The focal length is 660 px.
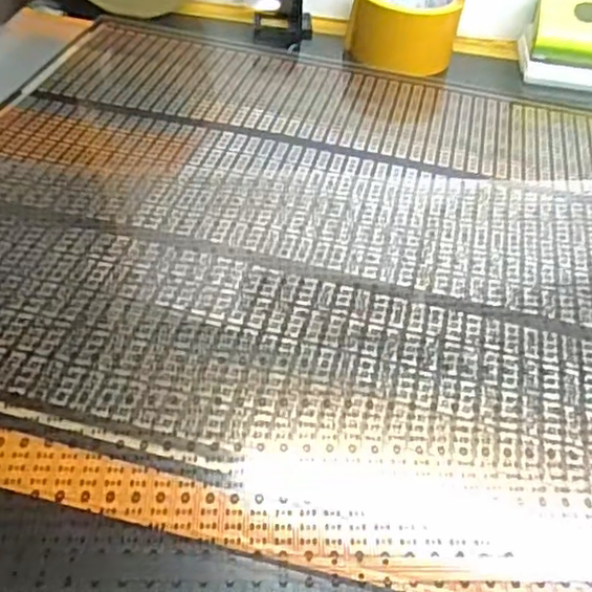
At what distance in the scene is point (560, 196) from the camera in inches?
17.77

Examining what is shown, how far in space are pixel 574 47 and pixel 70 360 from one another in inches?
19.96

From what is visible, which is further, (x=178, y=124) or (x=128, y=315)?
(x=178, y=124)

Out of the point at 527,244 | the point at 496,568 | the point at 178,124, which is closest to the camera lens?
the point at 496,568

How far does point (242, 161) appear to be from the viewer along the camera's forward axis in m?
0.452

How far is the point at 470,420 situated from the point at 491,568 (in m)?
0.070

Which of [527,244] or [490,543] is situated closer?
[490,543]

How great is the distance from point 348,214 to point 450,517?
206 millimetres

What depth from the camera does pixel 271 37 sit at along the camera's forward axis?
25.80 inches

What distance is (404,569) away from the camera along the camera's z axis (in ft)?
0.854

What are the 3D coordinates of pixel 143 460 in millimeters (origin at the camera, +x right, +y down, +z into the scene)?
(-66, 71, 286)

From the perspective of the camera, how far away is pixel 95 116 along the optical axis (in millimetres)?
490

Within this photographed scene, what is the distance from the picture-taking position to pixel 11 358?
12.53 inches

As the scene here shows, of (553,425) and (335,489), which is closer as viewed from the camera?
(335,489)

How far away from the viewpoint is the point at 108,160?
0.446 meters

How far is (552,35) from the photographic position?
57.2 cm

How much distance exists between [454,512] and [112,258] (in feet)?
0.744

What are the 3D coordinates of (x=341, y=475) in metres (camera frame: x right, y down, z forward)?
(0.020, 0.078, 0.287)

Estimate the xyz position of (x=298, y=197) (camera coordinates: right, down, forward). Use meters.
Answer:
(0.001, -0.064, 0.427)

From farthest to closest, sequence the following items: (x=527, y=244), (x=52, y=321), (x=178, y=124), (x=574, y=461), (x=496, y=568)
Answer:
(x=178, y=124) > (x=527, y=244) > (x=52, y=321) > (x=574, y=461) > (x=496, y=568)

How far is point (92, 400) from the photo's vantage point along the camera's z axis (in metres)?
0.305

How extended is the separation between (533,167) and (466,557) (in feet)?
1.016

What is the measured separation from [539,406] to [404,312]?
8.4 cm
